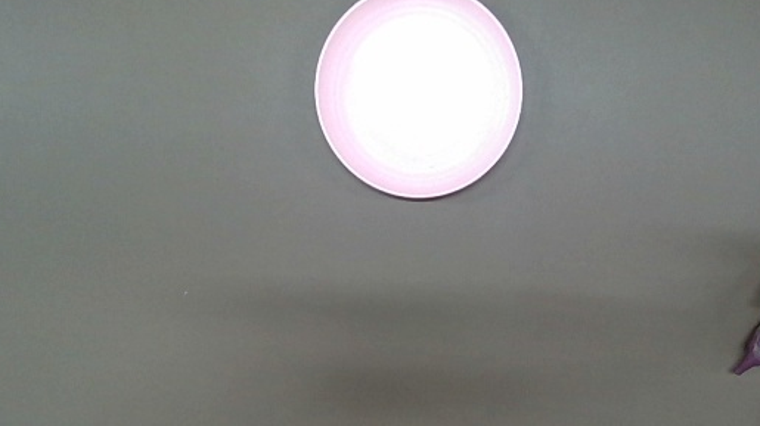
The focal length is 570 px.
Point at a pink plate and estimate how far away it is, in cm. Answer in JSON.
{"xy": [419, 84], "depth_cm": 55.3}
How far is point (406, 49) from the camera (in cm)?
54.6
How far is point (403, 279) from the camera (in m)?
0.602
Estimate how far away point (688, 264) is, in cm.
59.5
